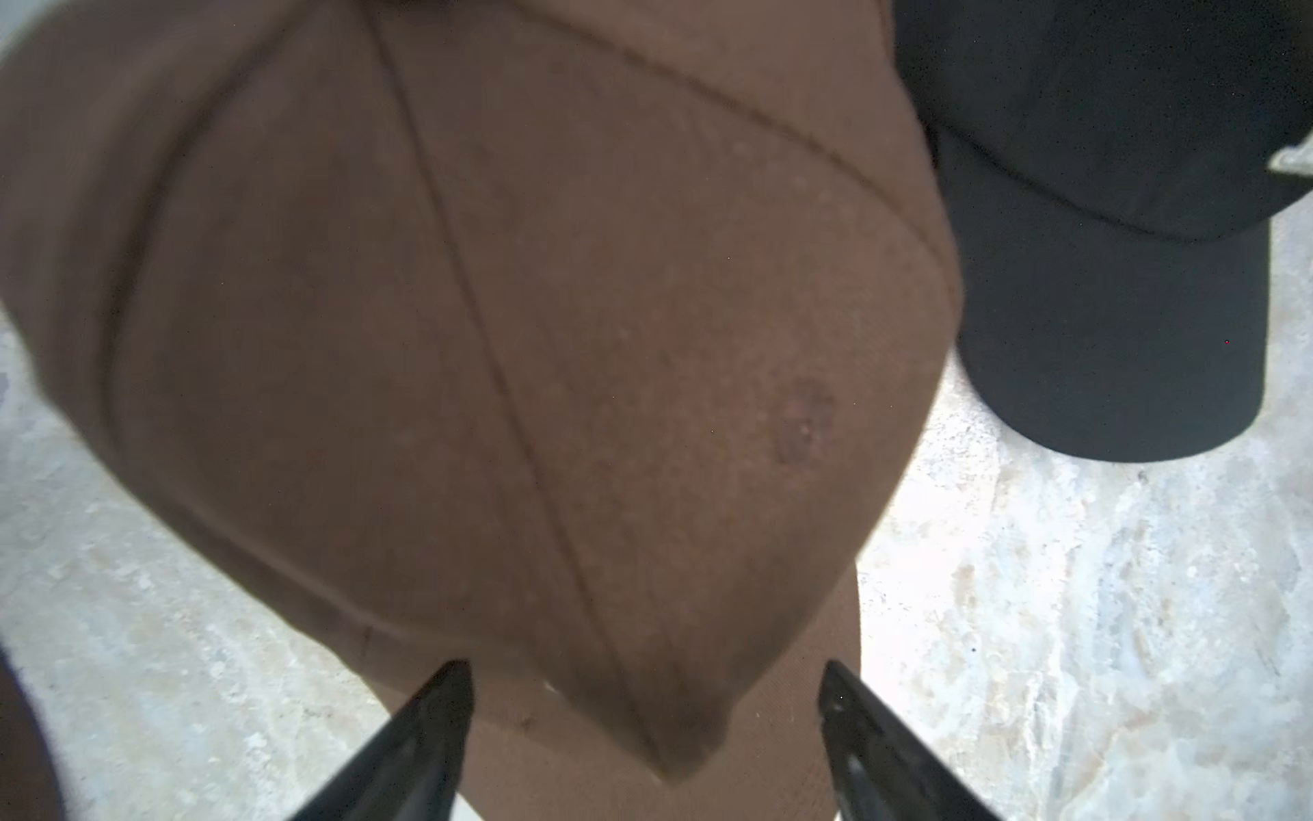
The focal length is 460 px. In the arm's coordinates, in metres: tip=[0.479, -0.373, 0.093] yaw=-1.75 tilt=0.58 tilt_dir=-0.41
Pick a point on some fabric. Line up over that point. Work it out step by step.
Fabric: pixel (1110, 115)
Going straight down, the gripper lands at: (619, 585)
Gap right in the picture ~ 0.157 m
Gap up in the picture ~ 0.146 m
Picture right, in the arm's axes = (cos(yaw), sin(yaw)) = (cos(-1.75), sin(-1.75)) = (-0.178, -0.984)
Picture up, in the arm's axes = (-sin(yaw), cos(yaw)) = (0.984, -0.178)
Move = gap right * picture right + gap up * picture up = 0.157 * (-0.178, -0.984) + 0.146 * (0.984, -0.178) = (0.116, -0.180) m
Target = tip + move = (0.479, -0.373) + (0.116, -0.180) = (0.595, -0.553) m
Distance to move = sqrt(0.116**2 + (-0.180)**2) = 0.214 m
Lined up to begin with (within 0.02 m)? 0.214 >= 0.02, so no
